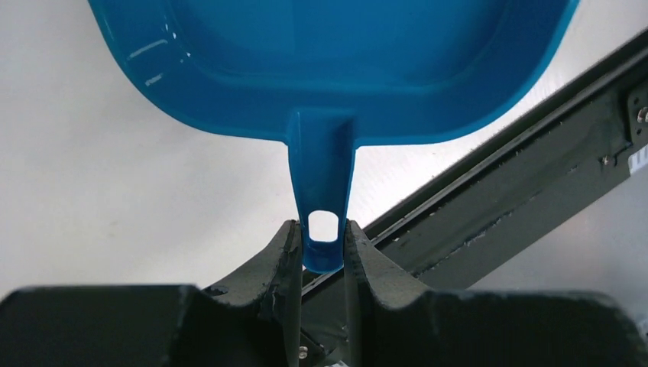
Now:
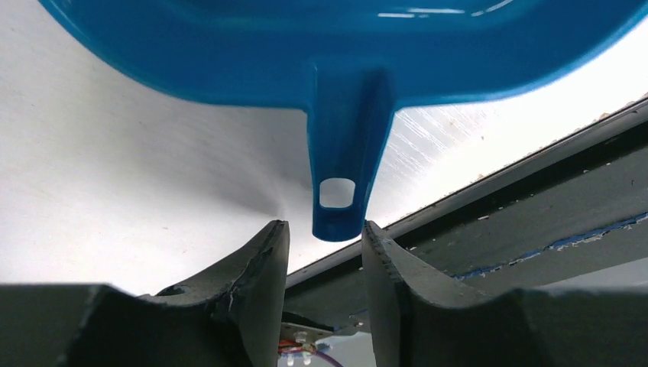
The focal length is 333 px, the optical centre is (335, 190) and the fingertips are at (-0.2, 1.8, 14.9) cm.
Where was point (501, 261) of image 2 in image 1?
[441, 254]
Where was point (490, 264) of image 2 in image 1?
[435, 260]
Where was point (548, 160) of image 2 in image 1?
[468, 166]
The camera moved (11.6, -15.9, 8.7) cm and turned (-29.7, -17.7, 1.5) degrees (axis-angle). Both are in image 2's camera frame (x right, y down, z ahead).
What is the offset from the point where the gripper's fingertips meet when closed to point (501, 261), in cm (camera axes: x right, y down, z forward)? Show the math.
Match in image 1: (441, 254)
Lens distortion: small
With the camera's turn undone = (441, 254) rotated by (29.7, 17.7, -1.5) degrees = (581, 65)
Parallax in y = 65 − 261 = -196 px
Pixels from centre = 65 − 190 = -125 px
Depth = (focal length × move down − pixels from centre × move ahead) / parallax = (333 × (-15.9) − (-125) × 8.7) / (-196) = (-5294.7 − (-1087.5)) / (-196) = -4207.2 / (-196) = 21.5 cm
Right of the camera = (x − centre x) × depth / focal length = (501 − 335) × 21.5 / 333 = 10.7 cm
Down from the camera = (y − centre y) × depth / focal length = (261 − 190) × 21.5 / 333 = 4.6 cm
From the fingertips = (right, down, depth) − fingertips = (10.7, 4.6, 21.5) − (-0.2, 1.8, 14.9) = (10.9, 2.8, 6.6) cm
If I closed now, would that point be between the fingertips? no
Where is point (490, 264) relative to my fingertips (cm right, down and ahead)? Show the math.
Match in image 1: (435, 260)
Lens distortion: small
With the camera's turn undone = (435, 260) rotated by (29.7, 17.7, -1.5) degrees = (571, 73)
Parallax in y = 73 − 264 = -191 px
Pixels from centre = 73 − 190 = -117 px
Depth = (focal length × move down − pixels from centre × move ahead) / parallax = (333 × (-15.9) − (-117) × 8.7) / (-191) = (-5294.7 − (-1017.9)) / (-191) = -4276.8 / (-191) = 22.4 cm
Right of the camera = (x − centre x) × depth / focal length = (490 − 335) × 22.4 / 333 = 10.4 cm
Down from the camera = (y − centre y) × depth / focal length = (264 − 190) × 22.4 / 333 = 5.0 cm
From the fingertips = (right, down, depth) − fingertips = (10.4, 5.0, 22.4) − (-0.2, 1.8, 14.9) = (10.6, 3.2, 7.5) cm
If I closed now, would that point be between the fingertips? no
